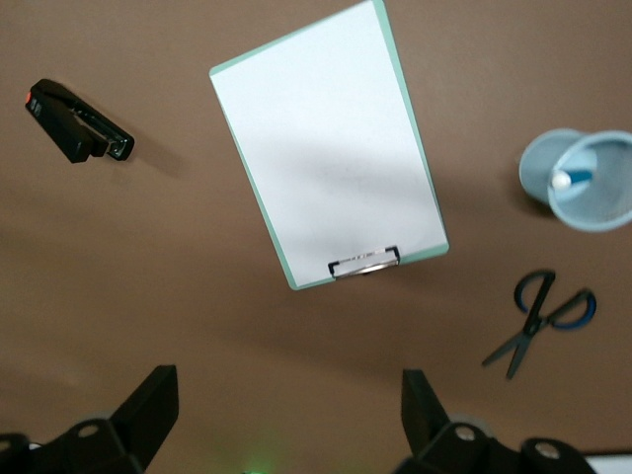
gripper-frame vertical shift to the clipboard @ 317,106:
7.3in up
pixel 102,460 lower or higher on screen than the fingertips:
lower
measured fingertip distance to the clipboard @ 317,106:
14.7in
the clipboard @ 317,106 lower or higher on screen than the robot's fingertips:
higher
